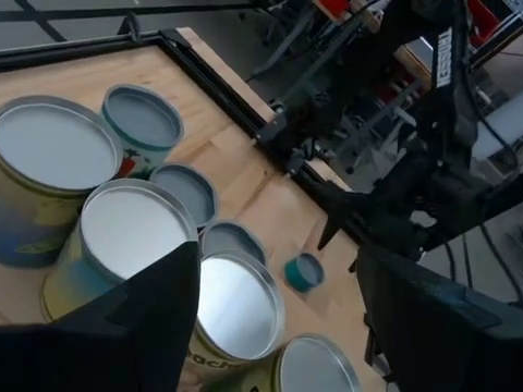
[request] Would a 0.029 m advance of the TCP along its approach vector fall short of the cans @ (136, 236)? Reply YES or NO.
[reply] YES
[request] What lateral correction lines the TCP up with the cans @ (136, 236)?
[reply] 2.7 in to the left
